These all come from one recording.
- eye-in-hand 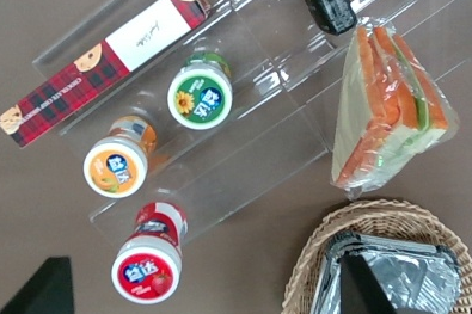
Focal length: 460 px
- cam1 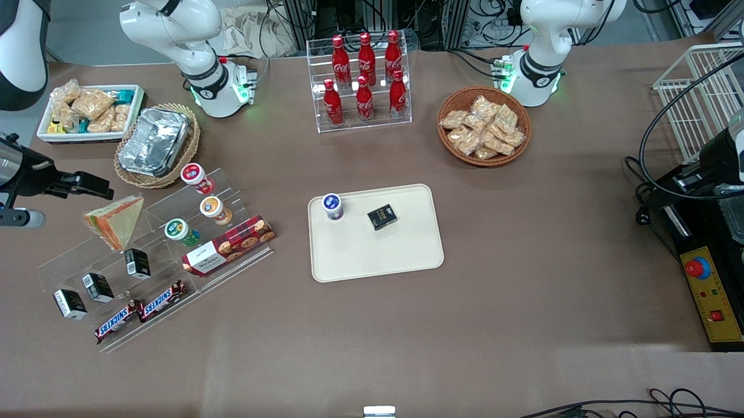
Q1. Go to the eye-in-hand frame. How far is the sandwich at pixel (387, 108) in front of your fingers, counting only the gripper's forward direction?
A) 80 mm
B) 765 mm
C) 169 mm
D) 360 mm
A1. C

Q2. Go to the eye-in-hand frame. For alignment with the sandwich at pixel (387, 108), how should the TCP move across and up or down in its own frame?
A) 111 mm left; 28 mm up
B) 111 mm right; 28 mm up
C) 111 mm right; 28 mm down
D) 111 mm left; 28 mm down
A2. B

